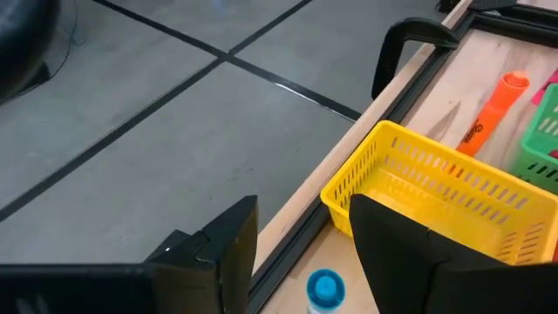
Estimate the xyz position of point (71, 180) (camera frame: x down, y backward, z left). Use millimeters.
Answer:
(104, -1427, 1067)

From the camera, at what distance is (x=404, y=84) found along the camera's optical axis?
37.6cm

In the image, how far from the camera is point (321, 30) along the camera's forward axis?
210.2cm

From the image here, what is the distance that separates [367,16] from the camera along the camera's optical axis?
7.124 feet

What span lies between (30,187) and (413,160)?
1.814m

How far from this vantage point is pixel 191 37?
219.4cm

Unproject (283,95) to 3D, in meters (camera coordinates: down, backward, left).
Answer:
(-0.385, -1.694, -0.018)

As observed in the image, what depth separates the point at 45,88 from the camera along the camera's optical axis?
1.936 metres

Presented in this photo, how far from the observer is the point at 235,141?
4.927ft

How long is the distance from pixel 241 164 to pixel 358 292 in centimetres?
120.7

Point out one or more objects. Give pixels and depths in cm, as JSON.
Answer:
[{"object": "upright blue marker", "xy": [325, 288], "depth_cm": 12.9}]

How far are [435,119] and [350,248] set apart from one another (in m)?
0.204

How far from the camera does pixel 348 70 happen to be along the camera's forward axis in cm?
179.2

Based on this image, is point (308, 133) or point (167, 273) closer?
point (167, 273)

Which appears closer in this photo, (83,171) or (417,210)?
(417,210)

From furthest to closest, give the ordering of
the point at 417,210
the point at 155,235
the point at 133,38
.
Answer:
the point at 133,38
the point at 155,235
the point at 417,210

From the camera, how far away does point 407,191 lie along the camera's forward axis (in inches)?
11.20

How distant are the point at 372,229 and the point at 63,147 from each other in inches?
76.59
